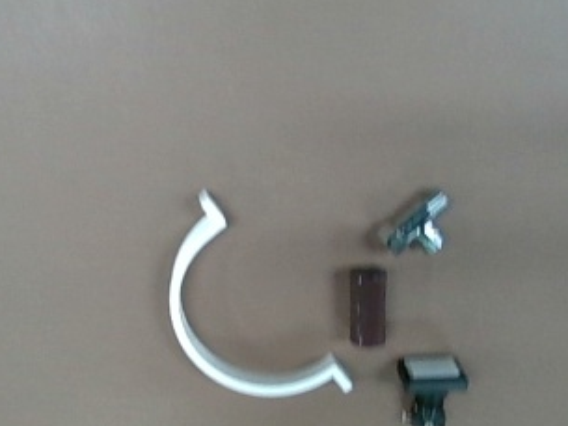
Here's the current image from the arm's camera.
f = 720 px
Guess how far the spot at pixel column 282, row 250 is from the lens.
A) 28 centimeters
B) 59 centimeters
B)
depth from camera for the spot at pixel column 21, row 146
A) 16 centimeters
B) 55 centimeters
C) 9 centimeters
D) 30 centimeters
B)
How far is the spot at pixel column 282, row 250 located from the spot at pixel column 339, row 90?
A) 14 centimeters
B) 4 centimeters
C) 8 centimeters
A)
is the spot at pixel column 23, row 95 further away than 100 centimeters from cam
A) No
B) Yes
A)
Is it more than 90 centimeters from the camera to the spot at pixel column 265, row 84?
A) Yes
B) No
B)
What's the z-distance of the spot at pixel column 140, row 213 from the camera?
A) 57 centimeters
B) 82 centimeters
A)
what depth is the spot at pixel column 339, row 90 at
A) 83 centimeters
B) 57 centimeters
B)
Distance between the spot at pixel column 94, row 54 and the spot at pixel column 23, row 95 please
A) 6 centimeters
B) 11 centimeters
A)
